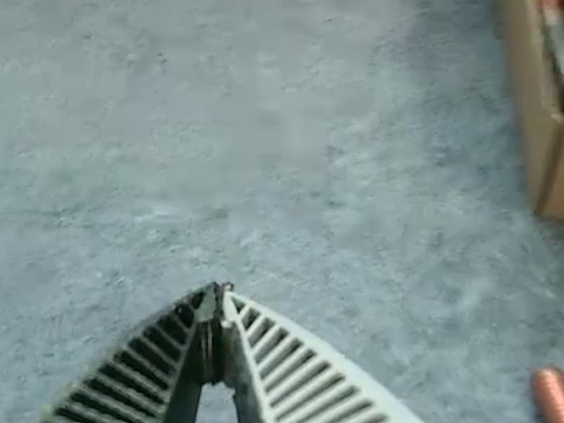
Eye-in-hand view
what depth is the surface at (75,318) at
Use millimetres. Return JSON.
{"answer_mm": 216}
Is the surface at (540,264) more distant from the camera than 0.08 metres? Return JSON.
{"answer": true}
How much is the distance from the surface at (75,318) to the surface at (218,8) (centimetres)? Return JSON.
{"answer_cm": 14.6}
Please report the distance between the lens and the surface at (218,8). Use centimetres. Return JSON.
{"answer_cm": 27.2}
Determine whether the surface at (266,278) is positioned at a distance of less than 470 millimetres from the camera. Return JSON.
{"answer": true}
